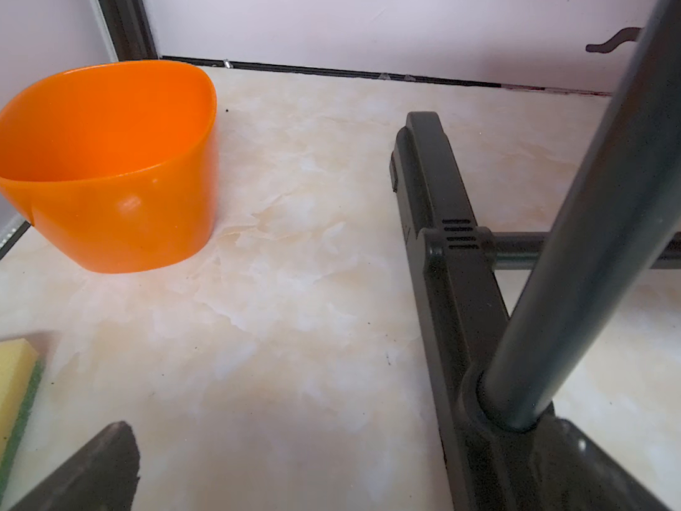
What's the distance from my viewpoint to the point at [680, 474]? Reply in plain English. -> Estimated at 0.184 metres.
I'm wondering how far the point at [76, 123] is from the point at [157, 288]. Reply in plain English. -> Roughly 0.117 metres in a straight line.
In this image, is the point at [666, 232] over 0.2 metres away from the camera? -> no
What distance is the point at [157, 288] from the camera at? Reply in plain English. -> The camera is 0.232 metres from the point at [157, 288].
How far is the point at [76, 123] from where the picture was taken? Reply in plain English. -> It's roughly 0.253 metres from the lens.
How far away from the viewer does the point at [324, 108] sit? Reply in plain English. -> About 0.356 metres from the camera.
Do you think the point at [319, 221] or the point at [523, 49] is closer to the camera? Reply in plain English. -> Looks like the point at [319, 221].
The point at [680, 474] is how far from the point at [319, 221]? Reply in plain English. -> That's roughly 0.204 metres.
